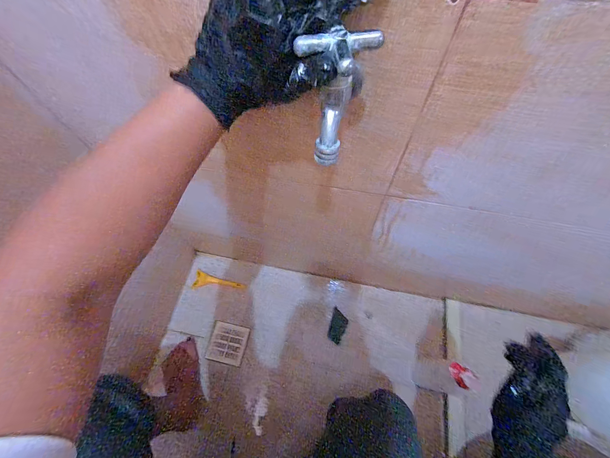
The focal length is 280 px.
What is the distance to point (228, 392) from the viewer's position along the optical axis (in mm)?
711

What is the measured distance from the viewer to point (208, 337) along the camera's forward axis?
75.4cm

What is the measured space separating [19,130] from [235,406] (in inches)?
27.47

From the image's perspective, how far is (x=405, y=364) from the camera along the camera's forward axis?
0.723 metres

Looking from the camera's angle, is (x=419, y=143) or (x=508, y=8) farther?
(x=419, y=143)

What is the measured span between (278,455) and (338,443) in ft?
0.484

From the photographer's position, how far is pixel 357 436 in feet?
2.224

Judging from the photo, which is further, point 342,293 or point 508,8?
point 342,293

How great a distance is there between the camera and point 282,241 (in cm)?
82.9

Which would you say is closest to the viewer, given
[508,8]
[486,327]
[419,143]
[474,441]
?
[508,8]

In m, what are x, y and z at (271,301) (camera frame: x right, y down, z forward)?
(-0.096, 0.209, 0.804)

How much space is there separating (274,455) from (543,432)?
589 millimetres

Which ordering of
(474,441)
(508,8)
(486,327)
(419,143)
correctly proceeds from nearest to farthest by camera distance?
(508,8), (419,143), (474,441), (486,327)

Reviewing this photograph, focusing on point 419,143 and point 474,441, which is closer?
point 419,143

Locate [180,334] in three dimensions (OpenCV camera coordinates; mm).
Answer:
(-335, 284, 745)

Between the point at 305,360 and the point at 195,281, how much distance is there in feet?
1.255

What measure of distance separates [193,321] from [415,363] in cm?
60.7

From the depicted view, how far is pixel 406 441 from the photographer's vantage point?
2.161ft

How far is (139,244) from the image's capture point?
0.210 metres

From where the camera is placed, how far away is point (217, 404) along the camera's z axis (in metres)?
0.694

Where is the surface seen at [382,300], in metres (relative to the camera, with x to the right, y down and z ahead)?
(0.218, 0.203, 0.787)

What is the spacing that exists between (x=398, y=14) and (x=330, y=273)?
67.6 cm

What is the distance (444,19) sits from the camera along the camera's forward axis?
20.4 centimetres
